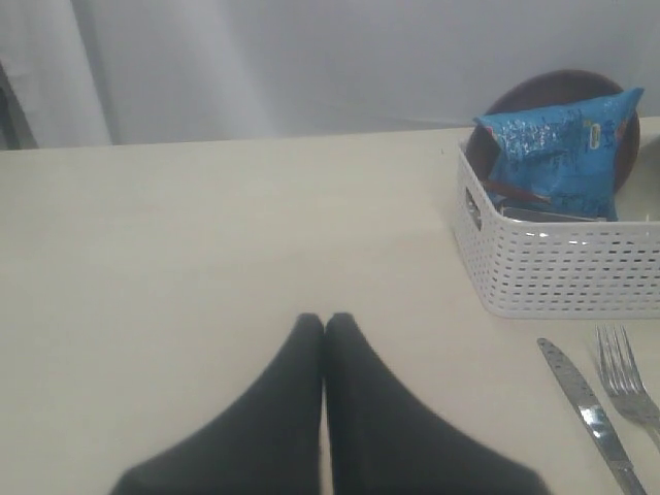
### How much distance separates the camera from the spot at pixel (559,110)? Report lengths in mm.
The depth is 387 millimetres.

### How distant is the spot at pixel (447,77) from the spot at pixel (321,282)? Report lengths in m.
It's about 0.52 metres.

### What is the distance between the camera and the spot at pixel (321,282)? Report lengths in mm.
420 millimetres or so.

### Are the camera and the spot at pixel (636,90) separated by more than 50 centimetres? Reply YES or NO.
NO.

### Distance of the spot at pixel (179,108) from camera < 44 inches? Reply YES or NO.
YES.

